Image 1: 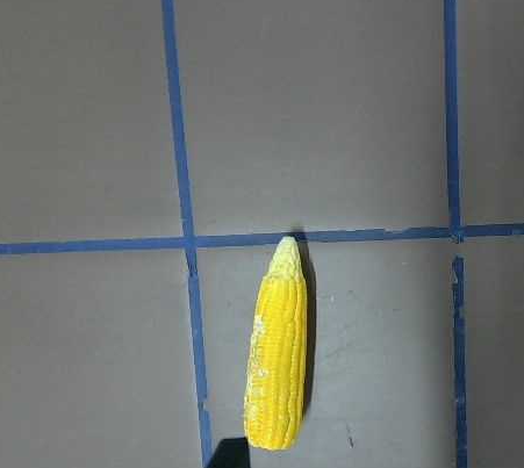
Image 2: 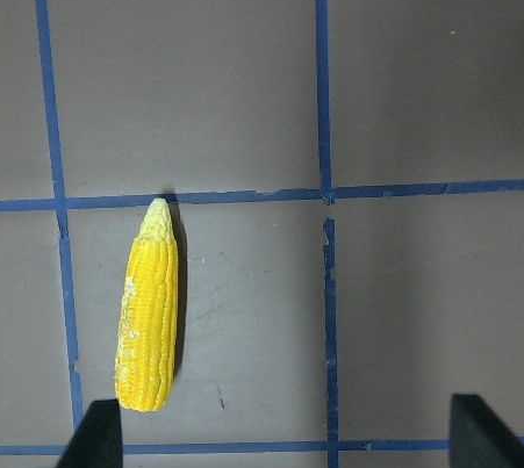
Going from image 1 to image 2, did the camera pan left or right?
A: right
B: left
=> A: right
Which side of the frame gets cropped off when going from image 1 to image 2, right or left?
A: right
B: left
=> B: left
